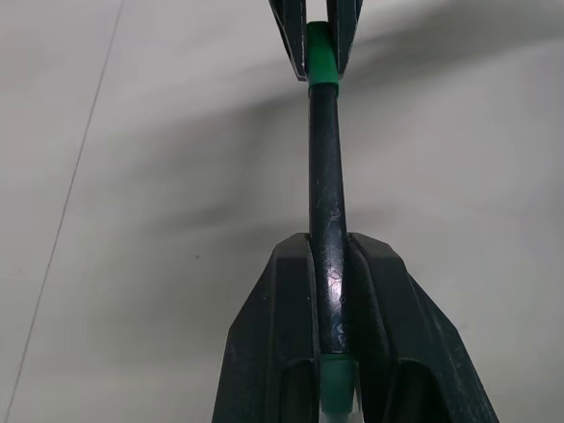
Which lies at the greater depth: the green cap at 320,62 or point 3,390? Return JSON. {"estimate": "point 3,390"}
In this picture, how far from the camera is point 319,284 in inches? Return JSON. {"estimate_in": 3.3}
Does point 53,330 or point 335,340 sit farther from the camera? Return JSON. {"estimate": "point 53,330"}
Say the depth of point 258,322. (Unit: inches) Return JSON. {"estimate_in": 2.6}
Distance of point 258,322 relative to the green cap at 320,62 in inches? Return JSON. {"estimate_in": 3.5}
Please report the distance between the lens and point 12,372. (Unit: inches) Return JSON. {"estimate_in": 8.8}
camera to point 75,164 distance pls
(Unit: inches) Return JSON. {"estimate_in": 12.0}
